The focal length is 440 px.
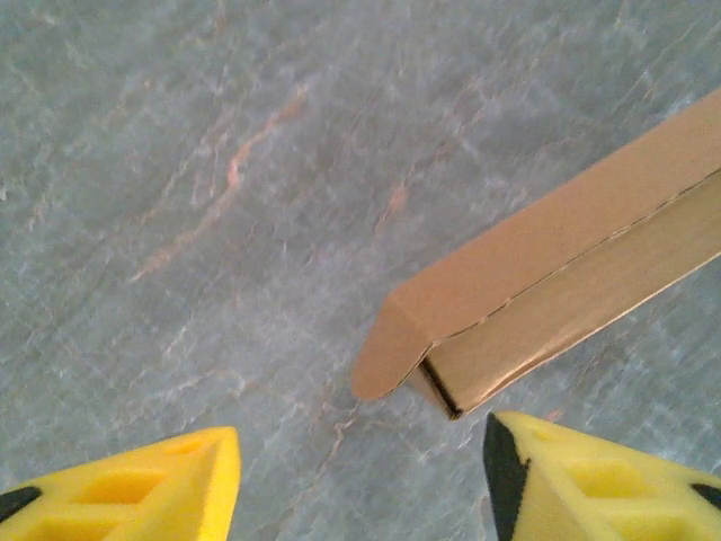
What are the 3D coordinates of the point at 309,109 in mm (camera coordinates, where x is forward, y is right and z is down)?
(311, -32, -114)

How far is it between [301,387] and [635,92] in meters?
0.304

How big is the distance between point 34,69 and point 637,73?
43.5 centimetres

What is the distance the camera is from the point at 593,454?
0.067 m

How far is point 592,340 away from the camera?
0.278 meters

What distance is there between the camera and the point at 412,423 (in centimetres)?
27.3

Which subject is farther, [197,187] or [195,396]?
[197,187]

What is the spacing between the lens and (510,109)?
0.307 metres

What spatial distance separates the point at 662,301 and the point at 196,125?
1.094ft

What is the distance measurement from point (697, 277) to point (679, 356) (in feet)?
0.174

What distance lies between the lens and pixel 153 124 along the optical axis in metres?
0.313

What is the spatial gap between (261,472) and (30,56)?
340 millimetres

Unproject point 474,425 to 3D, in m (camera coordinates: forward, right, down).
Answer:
(0.271, 0.074, 0.095)

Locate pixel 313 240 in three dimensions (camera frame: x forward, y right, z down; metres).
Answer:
(0.295, -0.027, -0.020)

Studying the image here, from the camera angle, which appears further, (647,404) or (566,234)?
(647,404)

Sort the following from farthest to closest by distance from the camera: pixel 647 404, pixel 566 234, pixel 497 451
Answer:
pixel 647 404 > pixel 566 234 > pixel 497 451

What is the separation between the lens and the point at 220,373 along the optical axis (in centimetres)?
28.1

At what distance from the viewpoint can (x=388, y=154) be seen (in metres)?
0.304

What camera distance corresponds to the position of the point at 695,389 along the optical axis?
0.890 feet

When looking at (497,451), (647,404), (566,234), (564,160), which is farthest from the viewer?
(564,160)

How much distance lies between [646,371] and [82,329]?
0.361m

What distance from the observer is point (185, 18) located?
327 millimetres

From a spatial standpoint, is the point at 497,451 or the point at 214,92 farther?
the point at 214,92
